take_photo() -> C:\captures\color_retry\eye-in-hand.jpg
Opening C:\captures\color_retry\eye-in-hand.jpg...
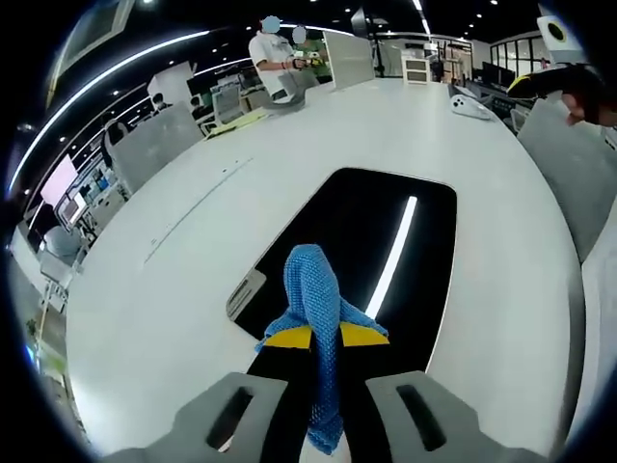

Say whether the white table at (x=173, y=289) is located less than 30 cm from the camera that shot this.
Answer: Yes
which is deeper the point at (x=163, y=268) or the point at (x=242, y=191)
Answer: The point at (x=242, y=191)
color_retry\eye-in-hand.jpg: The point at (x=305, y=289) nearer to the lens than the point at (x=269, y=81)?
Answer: Yes
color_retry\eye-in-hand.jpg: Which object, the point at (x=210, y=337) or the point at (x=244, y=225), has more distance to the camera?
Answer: The point at (x=244, y=225)
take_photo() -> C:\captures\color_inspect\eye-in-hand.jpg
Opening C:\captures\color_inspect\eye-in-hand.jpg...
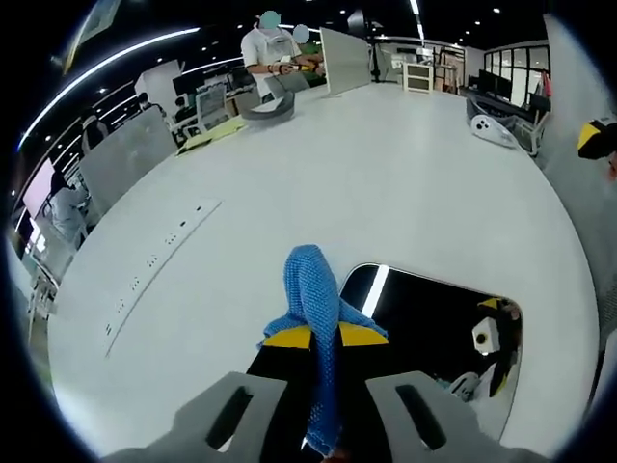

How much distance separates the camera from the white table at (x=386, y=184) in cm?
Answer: Approximately 24.3 cm
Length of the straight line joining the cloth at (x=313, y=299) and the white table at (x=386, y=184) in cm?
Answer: Approximately 18.7 cm
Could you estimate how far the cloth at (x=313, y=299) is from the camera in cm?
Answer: Approximately 11.1 cm
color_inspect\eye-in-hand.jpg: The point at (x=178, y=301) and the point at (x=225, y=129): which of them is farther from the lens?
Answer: The point at (x=225, y=129)
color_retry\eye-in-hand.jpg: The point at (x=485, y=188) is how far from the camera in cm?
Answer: Approximately 19.5 cm
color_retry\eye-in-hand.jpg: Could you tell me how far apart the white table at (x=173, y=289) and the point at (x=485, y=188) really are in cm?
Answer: Approximately 40.5 cm
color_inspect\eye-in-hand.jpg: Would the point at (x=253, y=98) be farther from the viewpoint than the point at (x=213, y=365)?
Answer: Yes
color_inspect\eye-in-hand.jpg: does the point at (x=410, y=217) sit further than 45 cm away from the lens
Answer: No
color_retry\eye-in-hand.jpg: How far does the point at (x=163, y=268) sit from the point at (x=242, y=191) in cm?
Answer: Approximately 16.5 cm
